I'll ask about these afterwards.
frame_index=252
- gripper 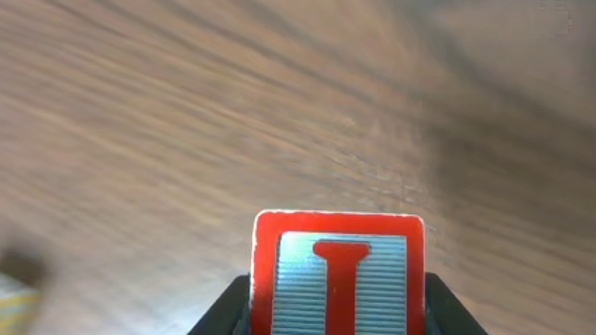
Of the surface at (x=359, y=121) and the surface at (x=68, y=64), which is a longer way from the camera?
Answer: surface at (x=68, y=64)
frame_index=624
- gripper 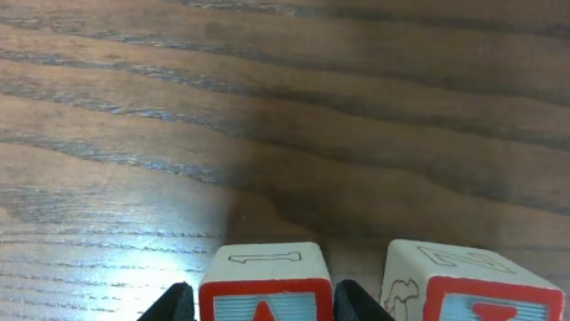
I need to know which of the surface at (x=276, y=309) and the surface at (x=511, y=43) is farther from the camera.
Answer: surface at (x=511, y=43)
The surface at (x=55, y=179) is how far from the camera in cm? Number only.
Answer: 11.6
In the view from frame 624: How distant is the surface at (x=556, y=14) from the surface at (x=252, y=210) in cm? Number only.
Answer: 10.1
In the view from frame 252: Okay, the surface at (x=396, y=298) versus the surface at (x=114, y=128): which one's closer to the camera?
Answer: surface at (x=396, y=298)
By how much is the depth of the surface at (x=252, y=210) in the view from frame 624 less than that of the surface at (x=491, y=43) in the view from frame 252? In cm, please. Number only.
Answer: 8.3
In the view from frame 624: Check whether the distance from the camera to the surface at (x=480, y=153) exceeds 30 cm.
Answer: No
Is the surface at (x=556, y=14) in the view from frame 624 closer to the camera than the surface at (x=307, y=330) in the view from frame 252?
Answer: No
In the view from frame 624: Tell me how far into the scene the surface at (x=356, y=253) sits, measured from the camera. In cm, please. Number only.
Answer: 11.9
